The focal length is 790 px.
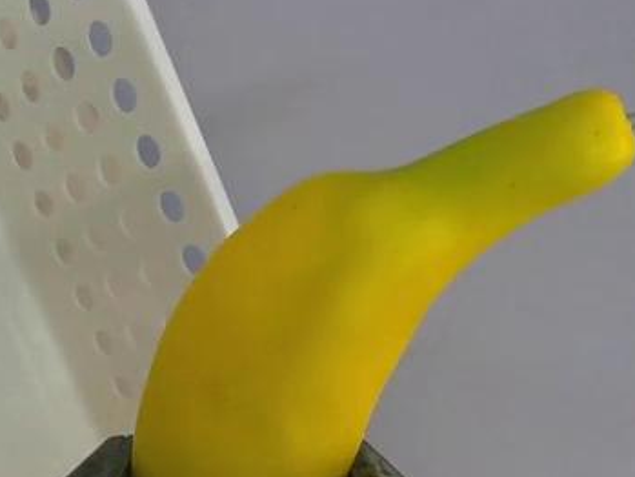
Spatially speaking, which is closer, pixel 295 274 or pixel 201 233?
pixel 295 274

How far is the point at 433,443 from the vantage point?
31.5cm

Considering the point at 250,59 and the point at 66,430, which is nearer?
the point at 66,430

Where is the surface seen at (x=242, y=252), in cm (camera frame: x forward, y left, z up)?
(11.4, 1.1, -0.2)

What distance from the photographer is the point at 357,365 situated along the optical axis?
0.110 meters

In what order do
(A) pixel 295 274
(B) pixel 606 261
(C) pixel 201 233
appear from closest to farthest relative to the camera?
(A) pixel 295 274 → (C) pixel 201 233 → (B) pixel 606 261

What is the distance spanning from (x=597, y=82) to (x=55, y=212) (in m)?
0.159

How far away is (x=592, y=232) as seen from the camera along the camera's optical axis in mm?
248

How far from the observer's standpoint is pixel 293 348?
107 millimetres

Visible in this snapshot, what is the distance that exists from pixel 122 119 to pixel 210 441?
12.8 centimetres

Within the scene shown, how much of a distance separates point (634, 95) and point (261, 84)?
119 mm

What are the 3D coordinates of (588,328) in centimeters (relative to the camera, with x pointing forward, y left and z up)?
(26.3, -8.7, -3.0)

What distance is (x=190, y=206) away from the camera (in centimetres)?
21.0

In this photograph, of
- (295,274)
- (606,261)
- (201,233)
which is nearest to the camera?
(295,274)

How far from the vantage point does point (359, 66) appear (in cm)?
25.9

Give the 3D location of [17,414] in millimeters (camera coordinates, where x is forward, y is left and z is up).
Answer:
(226, 90, -52)

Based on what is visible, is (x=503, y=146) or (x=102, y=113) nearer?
(x=503, y=146)

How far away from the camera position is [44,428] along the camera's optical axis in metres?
0.232

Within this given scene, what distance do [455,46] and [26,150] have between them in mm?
130

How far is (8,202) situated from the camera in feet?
0.790

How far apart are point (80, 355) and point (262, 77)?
0.368ft

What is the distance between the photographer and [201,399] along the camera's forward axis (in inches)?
4.26

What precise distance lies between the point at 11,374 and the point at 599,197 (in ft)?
0.598
